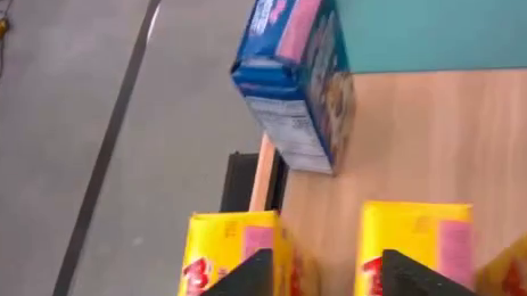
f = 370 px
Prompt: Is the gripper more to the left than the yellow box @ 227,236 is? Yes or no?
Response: No.

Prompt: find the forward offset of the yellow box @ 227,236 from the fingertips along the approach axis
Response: About 0.049 m.

